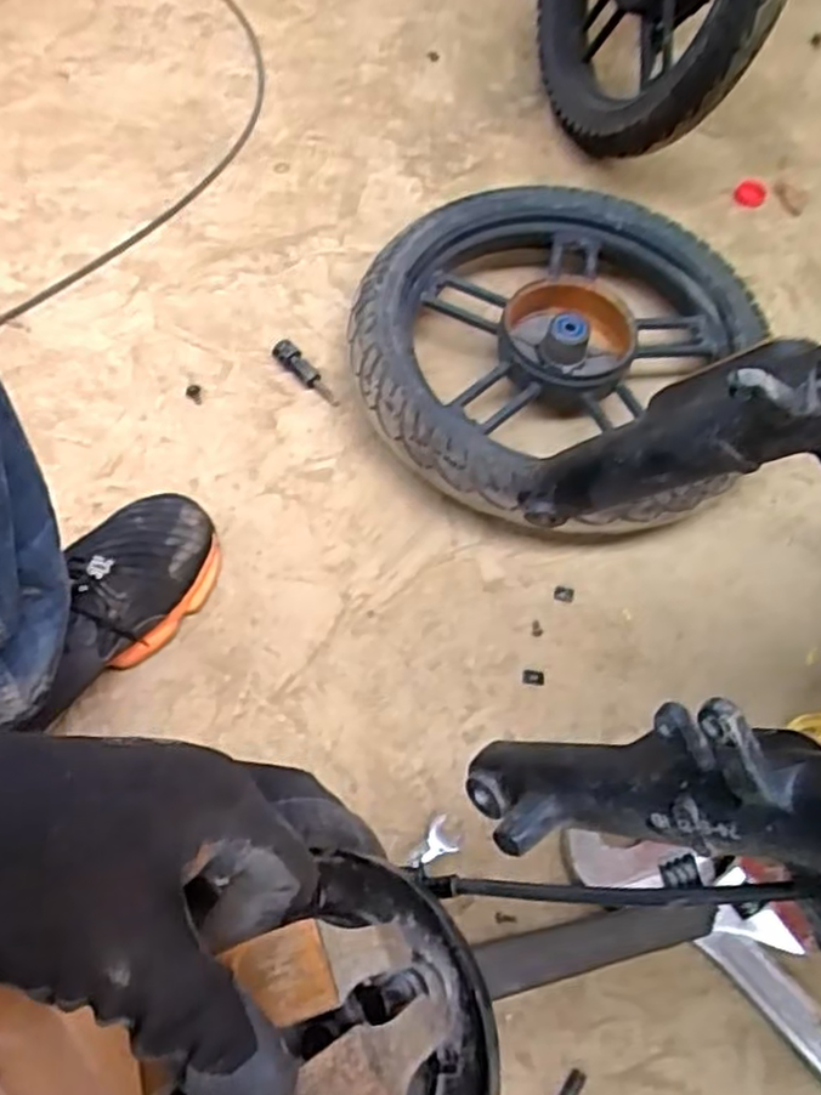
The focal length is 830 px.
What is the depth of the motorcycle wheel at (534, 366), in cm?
76.3
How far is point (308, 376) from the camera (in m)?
0.775
